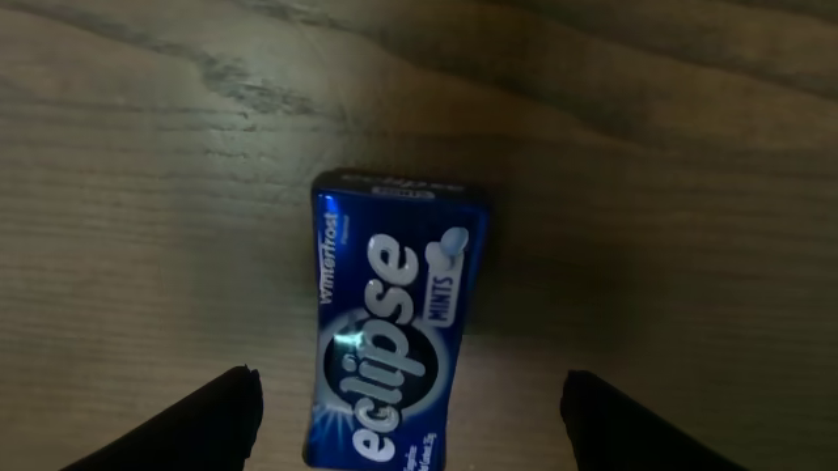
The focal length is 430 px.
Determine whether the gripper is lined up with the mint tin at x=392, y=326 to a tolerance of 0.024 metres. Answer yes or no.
Yes.
